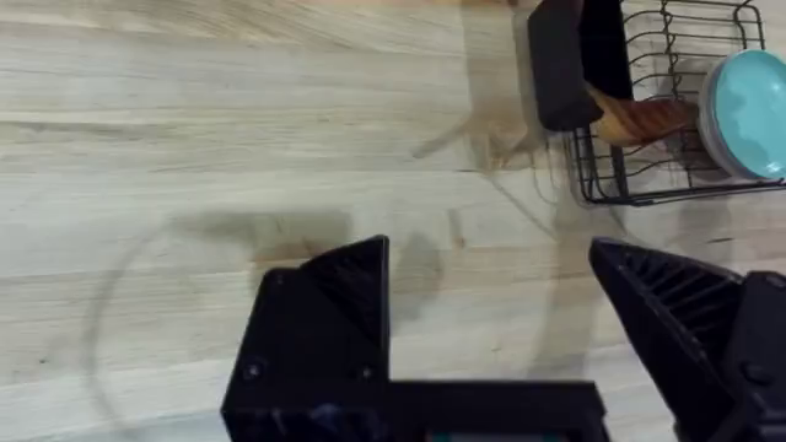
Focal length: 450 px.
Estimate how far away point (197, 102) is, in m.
0.449
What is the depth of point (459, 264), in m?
0.518
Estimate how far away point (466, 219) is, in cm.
52.5
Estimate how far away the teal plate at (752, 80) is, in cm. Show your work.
Physical size ≈ 16.1 cm
Edges: (750, 50), (750, 170)
Apparent size = 170 − 50 = 120 px
Distance = focal length × physical size / apparent size = 450 × 16.1 / 120 = 60.4 cm
